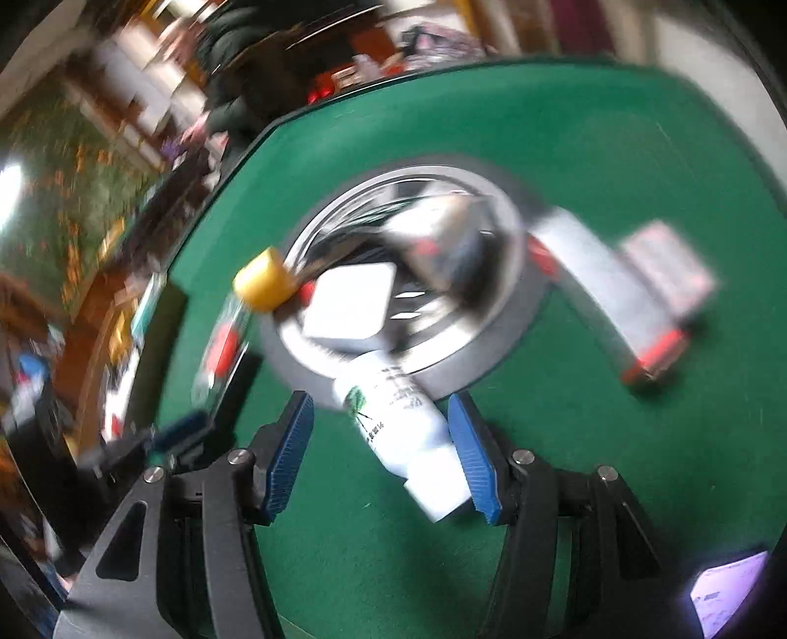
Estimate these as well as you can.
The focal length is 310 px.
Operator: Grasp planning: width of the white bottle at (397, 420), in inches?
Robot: 1.2in
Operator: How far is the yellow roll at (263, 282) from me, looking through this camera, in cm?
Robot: 20.6cm
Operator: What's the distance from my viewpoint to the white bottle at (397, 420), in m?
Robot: 0.118m
